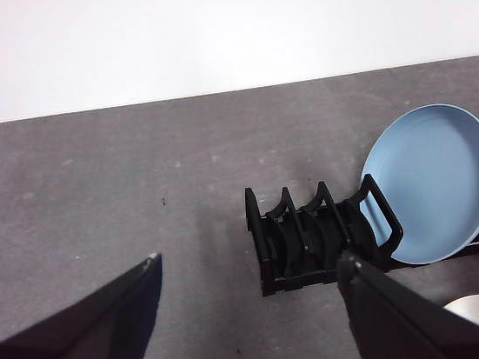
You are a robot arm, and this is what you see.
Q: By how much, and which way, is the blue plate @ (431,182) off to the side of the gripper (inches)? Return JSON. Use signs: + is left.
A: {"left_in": -9.0}
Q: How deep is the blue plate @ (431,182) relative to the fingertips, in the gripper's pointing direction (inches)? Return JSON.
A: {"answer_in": 14.1}
